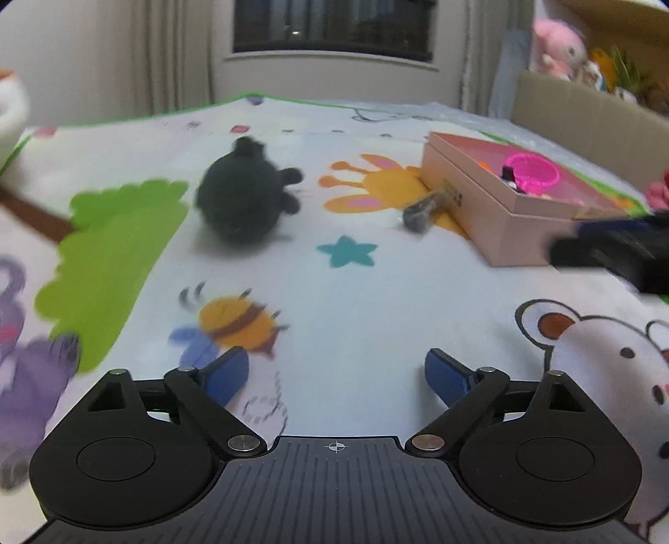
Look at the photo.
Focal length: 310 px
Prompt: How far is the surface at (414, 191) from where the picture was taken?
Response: Its depth is about 348 mm.

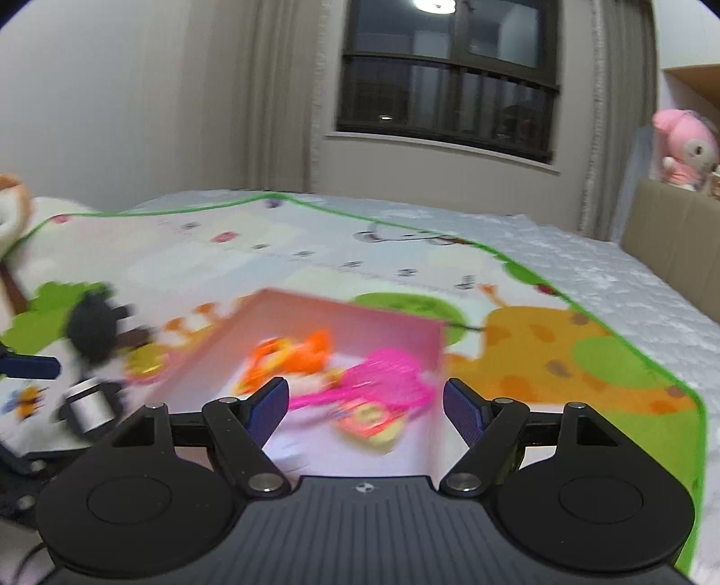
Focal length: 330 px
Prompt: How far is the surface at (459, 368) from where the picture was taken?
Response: Its depth is about 352 mm.

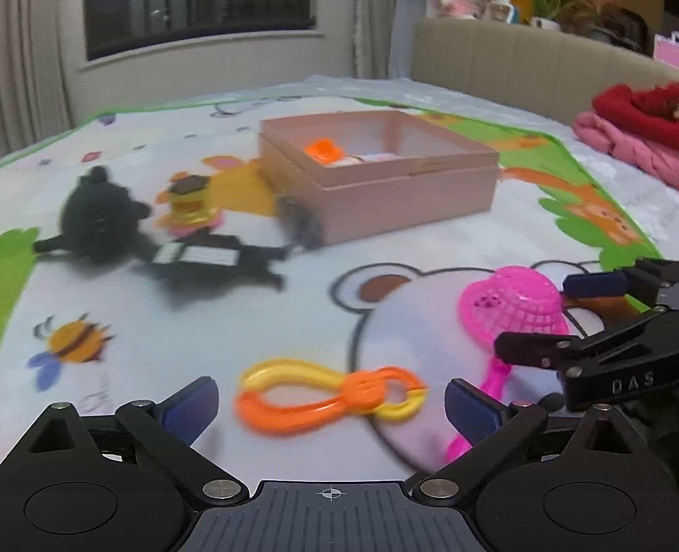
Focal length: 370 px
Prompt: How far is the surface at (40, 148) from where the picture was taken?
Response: Its depth is about 549 mm.

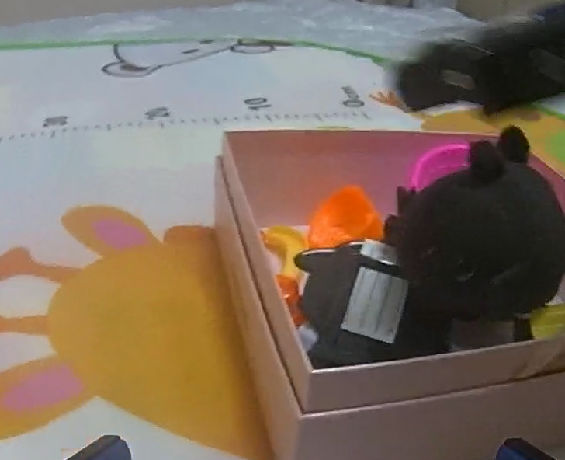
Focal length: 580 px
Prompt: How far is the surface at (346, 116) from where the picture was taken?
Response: Its depth is about 566 mm.

